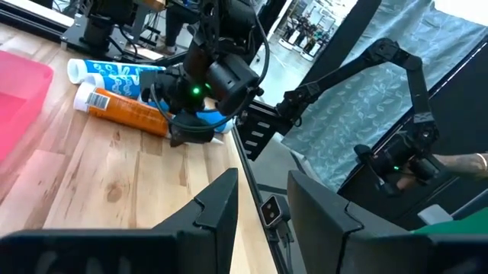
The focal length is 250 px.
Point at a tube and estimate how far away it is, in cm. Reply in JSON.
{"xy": [97, 102], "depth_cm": 42.9}
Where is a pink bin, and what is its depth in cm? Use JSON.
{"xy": [26, 75], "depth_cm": 38.0}
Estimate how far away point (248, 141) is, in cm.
87.8
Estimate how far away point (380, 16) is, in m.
2.13
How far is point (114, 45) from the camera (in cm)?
61.3
